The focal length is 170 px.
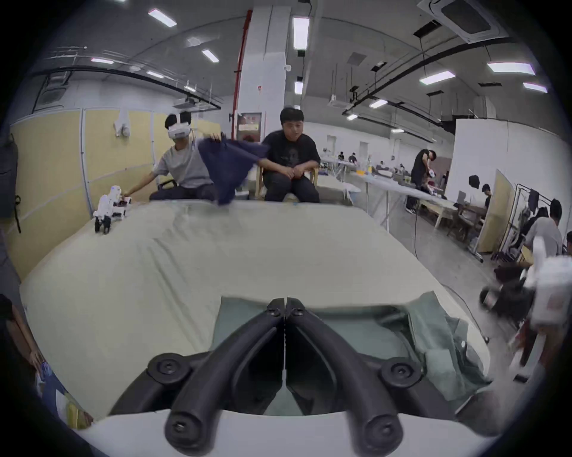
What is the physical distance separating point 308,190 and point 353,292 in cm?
108.9

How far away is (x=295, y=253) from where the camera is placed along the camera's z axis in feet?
1.963

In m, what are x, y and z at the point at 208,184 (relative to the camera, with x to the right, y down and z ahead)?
(-0.630, -0.363, 1.254)

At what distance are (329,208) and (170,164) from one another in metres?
1.328

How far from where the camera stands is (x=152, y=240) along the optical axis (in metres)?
0.575

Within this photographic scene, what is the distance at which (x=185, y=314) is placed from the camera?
32.2 centimetres

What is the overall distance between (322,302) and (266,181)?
1227 mm

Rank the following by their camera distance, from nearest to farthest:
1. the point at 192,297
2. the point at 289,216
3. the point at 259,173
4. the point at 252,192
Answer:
the point at 192,297 → the point at 289,216 → the point at 259,173 → the point at 252,192

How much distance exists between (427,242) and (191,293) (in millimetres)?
2732

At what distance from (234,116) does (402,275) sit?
13.352 feet

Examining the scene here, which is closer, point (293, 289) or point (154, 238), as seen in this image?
point (293, 289)

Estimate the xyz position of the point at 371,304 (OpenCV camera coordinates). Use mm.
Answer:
(230, 203, 390)

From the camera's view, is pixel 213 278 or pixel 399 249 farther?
pixel 399 249

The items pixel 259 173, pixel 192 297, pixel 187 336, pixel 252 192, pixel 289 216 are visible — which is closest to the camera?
pixel 187 336

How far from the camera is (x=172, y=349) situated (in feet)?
0.775

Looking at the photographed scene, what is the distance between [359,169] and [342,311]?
1.124 m

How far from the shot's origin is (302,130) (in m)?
1.266

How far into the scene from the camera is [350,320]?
34.8cm

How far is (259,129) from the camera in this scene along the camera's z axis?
3.297 metres

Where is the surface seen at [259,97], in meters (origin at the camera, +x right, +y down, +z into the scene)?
(-0.620, -3.055, 3.119)

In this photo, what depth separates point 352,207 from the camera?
44.17 inches

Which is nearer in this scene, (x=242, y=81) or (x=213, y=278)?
(x=213, y=278)

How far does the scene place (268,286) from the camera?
44.2cm
